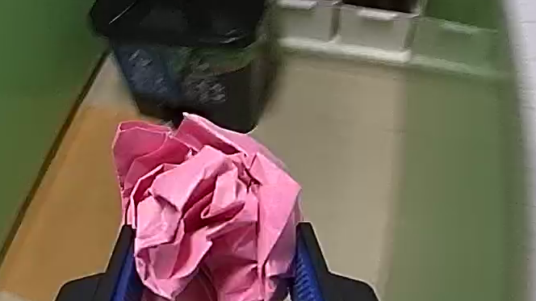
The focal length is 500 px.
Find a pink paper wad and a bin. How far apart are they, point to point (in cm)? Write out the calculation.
Pink paper wad: pixel (210, 205), depth: about 10.8 cm
Bin: pixel (182, 22), depth: about 108.2 cm
Offset across the image: about 24.0 cm
Depth offset = 108.2 - 10.8 = 97.4 cm
Total distance = sqrt(offset across the image^2 + depth offset^2) = sqrt(24.0^2 + 97.4^2) = 100.3 cm
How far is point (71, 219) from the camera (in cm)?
123.5
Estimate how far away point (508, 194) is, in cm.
31.4
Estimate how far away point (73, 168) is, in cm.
133.3
